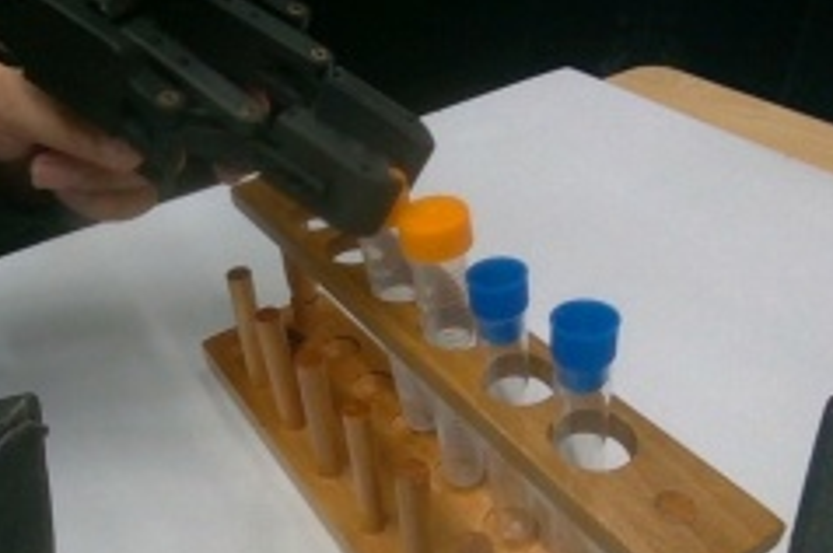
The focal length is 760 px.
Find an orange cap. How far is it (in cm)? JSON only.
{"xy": [432, 218], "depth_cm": 21.4}
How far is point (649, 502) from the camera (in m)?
0.184
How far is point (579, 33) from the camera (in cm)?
142.1
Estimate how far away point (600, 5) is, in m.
1.402
